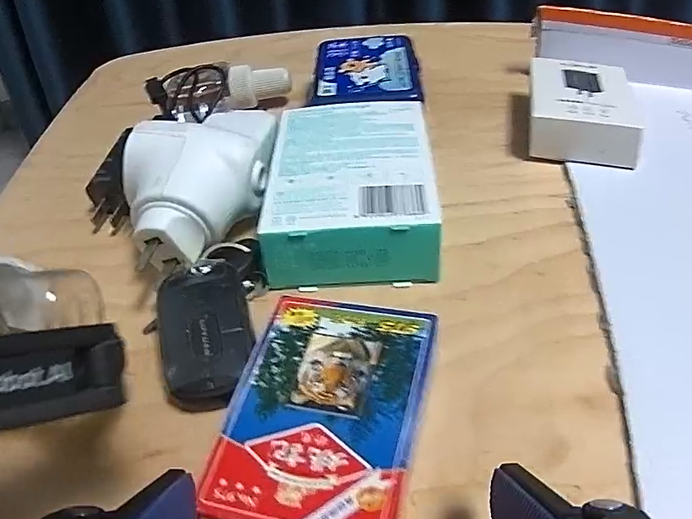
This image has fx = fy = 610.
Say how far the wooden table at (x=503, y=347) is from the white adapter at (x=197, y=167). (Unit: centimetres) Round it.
13 centimetres.
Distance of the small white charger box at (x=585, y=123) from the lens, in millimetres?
246 millimetres.
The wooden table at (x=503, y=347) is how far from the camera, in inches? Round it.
8 inches.
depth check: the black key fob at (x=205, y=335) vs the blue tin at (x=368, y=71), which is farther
The blue tin.
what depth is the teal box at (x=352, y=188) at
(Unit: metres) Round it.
0.22 metres.
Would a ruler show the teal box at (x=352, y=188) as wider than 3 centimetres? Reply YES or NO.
YES.
